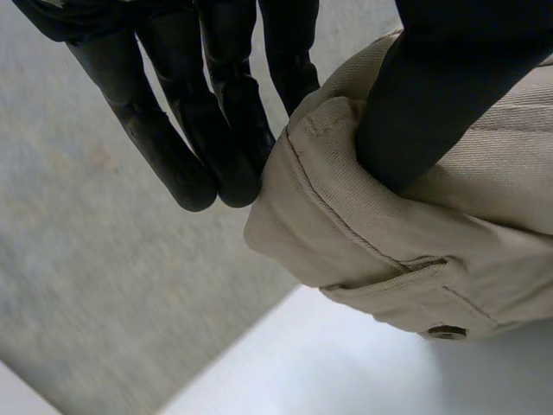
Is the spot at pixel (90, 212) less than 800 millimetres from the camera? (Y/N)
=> Y
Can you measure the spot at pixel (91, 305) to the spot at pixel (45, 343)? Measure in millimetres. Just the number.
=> 91
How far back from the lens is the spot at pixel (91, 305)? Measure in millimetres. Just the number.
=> 567
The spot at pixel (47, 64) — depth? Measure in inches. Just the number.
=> 20.8
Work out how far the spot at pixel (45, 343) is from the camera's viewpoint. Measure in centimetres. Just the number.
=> 55.2
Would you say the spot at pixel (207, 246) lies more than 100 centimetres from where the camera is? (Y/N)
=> N
